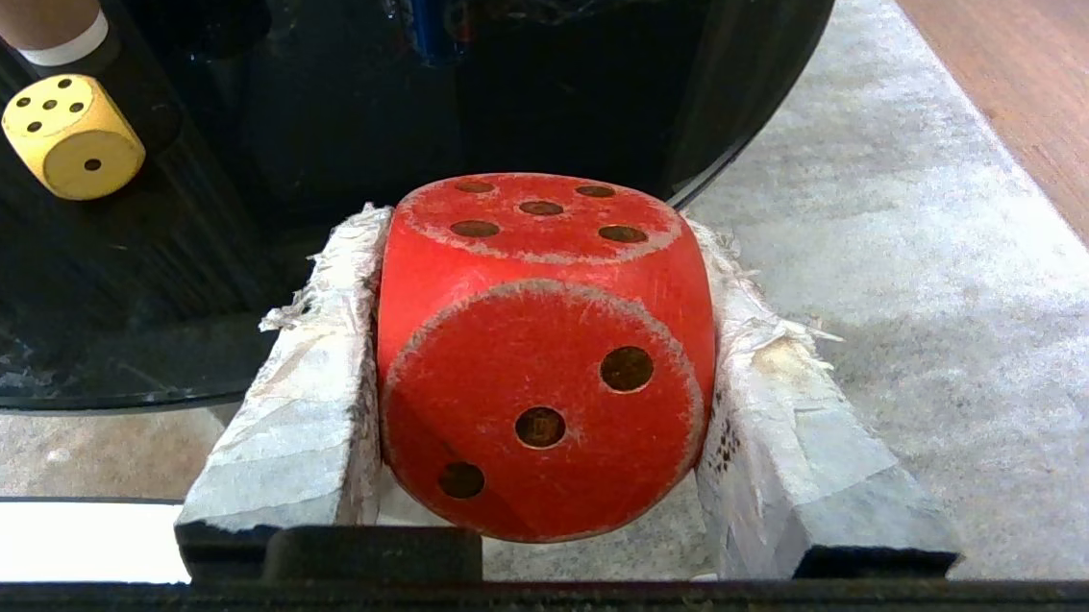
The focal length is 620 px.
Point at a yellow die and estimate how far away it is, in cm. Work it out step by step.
Position in the image: (78, 147)
Opposite edges: (29, 167), (116, 108)
Size in the image = √((116 − 29)² + (167 − 108)²) = 105 px
Physical size ≈ 5.2 cm
Depth = focal length × physical size / size in the image = 620 × 5.2 / 105 = 30.7 cm
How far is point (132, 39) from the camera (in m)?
0.423
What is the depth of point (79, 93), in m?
0.324
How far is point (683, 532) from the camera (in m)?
0.630
